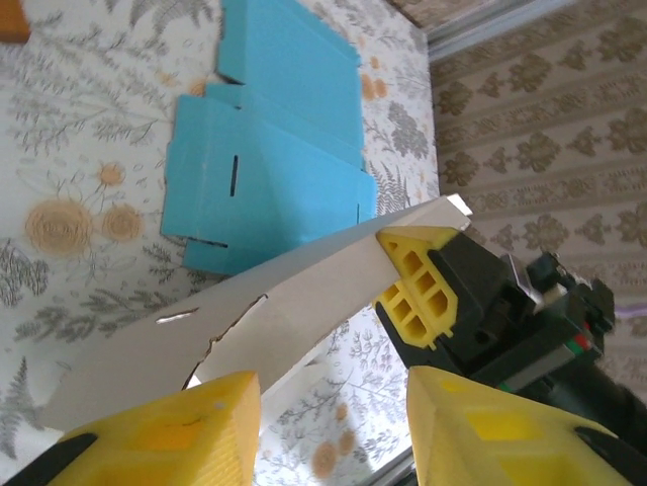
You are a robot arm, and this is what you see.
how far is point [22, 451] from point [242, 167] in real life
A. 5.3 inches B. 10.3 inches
B
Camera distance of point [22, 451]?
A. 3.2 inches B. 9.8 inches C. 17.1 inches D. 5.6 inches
B
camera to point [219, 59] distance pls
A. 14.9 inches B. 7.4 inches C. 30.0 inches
A
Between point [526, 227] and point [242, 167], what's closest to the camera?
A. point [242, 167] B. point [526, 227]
A
